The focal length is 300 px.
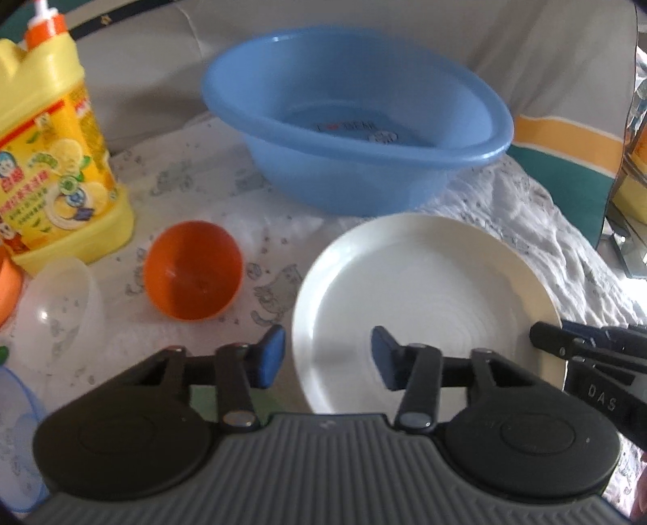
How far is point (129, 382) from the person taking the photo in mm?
68

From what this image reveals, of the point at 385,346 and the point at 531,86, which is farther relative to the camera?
the point at 531,86

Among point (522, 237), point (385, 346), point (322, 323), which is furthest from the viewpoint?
point (522, 237)

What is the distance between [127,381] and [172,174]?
257mm

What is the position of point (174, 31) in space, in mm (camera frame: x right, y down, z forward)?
(-177, -265, 239)

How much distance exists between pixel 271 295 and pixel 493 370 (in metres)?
0.153

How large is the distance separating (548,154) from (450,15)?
24.3cm

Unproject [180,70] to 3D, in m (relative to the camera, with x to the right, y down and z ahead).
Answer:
(-0.171, -0.221, 0.270)

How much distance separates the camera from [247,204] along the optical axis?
254 millimetres

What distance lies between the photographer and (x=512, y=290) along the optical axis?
0.622 feet

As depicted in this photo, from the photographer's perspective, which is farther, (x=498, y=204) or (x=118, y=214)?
(x=498, y=204)

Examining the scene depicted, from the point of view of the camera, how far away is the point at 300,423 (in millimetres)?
60

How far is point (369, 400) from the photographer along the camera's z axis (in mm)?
151

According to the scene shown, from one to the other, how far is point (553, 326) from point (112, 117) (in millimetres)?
476

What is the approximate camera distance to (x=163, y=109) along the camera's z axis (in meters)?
0.285

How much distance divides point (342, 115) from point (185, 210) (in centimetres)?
22.1

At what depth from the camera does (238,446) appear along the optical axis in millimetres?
51

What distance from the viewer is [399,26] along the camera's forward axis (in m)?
0.296

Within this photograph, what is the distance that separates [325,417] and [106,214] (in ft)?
0.801

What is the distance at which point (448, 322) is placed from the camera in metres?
0.181

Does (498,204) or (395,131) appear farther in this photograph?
(395,131)

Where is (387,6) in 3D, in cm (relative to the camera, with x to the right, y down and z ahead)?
(7.7, -31.7, 27.2)

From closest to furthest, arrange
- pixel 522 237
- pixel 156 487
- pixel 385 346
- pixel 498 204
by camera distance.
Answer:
pixel 156 487, pixel 385 346, pixel 522 237, pixel 498 204
